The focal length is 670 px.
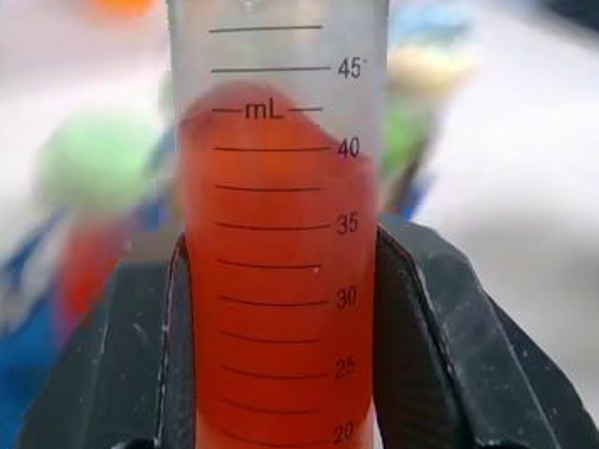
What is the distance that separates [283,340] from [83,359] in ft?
0.089

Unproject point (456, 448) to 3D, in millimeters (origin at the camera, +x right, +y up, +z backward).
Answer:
(14, -20, -64)

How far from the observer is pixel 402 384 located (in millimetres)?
80

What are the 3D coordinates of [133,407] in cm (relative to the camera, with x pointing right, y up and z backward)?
(-1.5, -1.7, -6.0)

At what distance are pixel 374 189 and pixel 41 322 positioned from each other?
0.176 m

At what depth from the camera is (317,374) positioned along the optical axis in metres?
0.087

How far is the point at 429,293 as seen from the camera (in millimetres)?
79

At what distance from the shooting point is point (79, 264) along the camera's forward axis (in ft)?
0.699

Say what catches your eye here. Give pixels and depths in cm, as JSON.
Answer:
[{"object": "tube", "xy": [280, 195], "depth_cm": 8.0}]

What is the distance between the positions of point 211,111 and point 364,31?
0.81 inches

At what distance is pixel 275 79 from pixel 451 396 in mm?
38

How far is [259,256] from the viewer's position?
0.082 meters

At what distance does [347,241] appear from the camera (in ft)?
0.275

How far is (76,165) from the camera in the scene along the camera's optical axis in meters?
0.185

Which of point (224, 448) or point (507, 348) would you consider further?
point (224, 448)

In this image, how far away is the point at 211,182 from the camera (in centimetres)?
8.2
